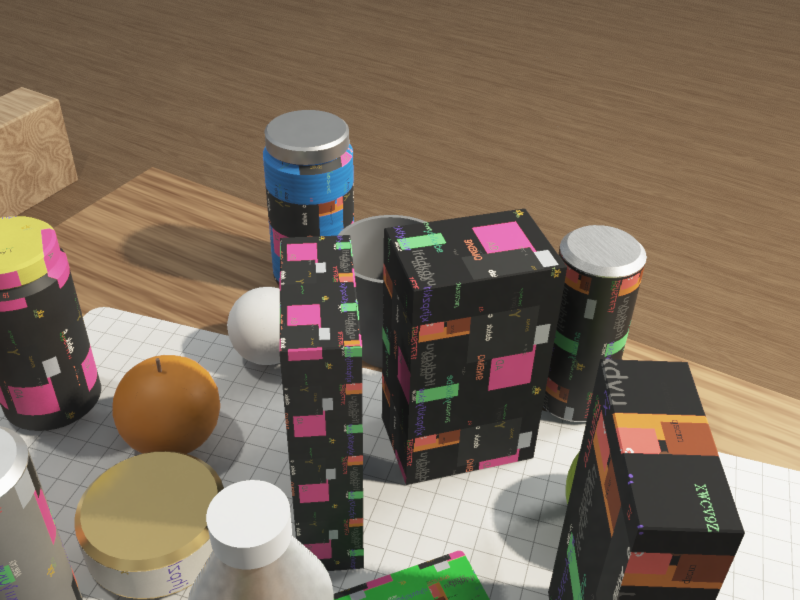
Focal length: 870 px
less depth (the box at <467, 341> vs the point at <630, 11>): The box at <467, 341>.
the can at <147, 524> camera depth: 49.1 cm.
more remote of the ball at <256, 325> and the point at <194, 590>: The ball at <256, 325>.
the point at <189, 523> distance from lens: 49.2 cm.
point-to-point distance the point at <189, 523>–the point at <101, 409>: 15.3 cm.
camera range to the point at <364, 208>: 198.0 cm.
